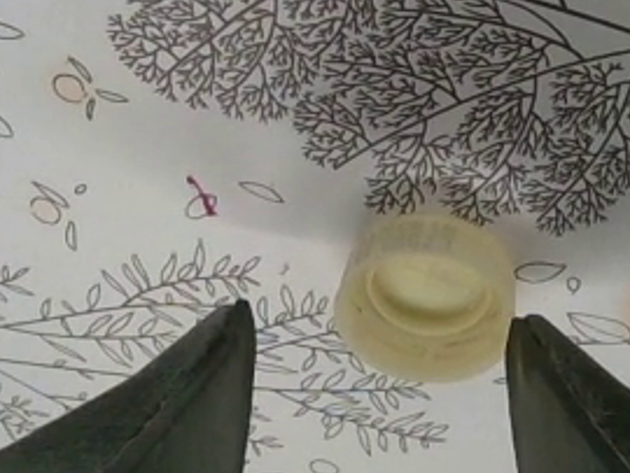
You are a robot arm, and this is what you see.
What is the depth value of the pale whitish cap seen at <425, 294> (centimetres)? Digits only.
Answer:
15.6
Report the point-to-point distance between the spot at <222, 364> and the pale whitish cap seen at <425, 294>. Give it in centimetres. Digits only.
Answer:
4.7
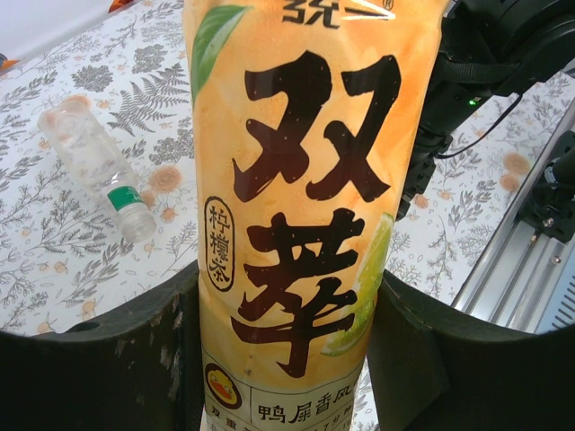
What is the depth value of the amber bottle seen at <305, 180> (centimetres)? Digits only.
Answer:
7.6
Report the point-to-point distance between the amber bottle seen at <305, 180> and the spot at <215, 161>. Give it in centimetres. Digits only.
Answer:
2.1
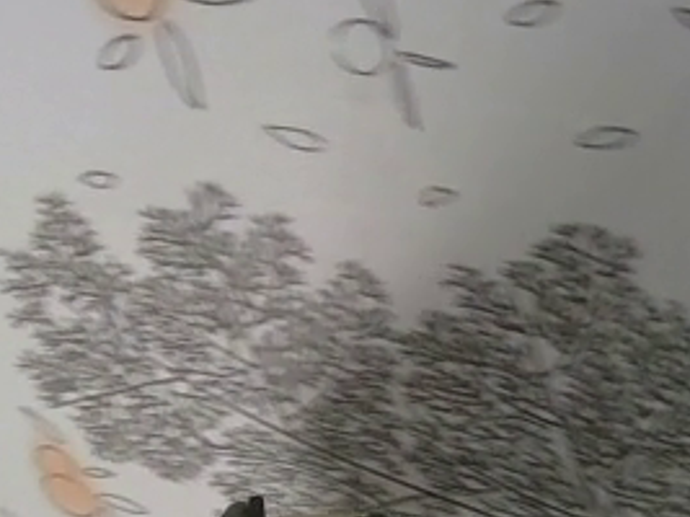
What is the depth value of the spot at <251, 210> (centimetres)? Digits only.
Answer:
13.8
Report the point-to-point distance between the spot at <251, 210> and the spot at <443, 156>. Give it in centimetres. Digits only.
Answer:
2.9
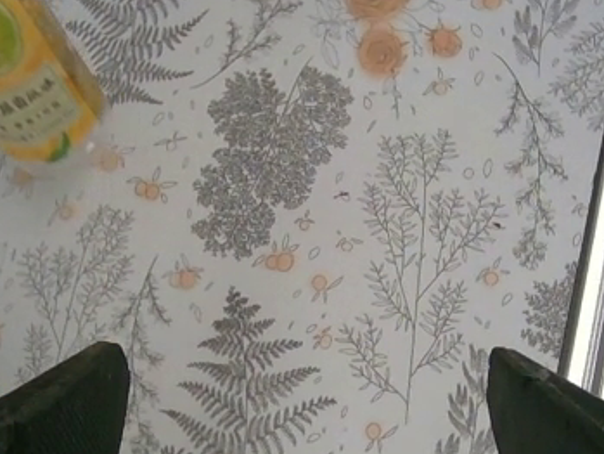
What is the depth value of the spot at <331, 44> (centimetres)? Digits only.
Answer:
43.1
Report the point-to-point distance between the spot at <302, 311> and the spot at <99, 238>. Give it in centimetres. Digits only.
Answer:
13.7
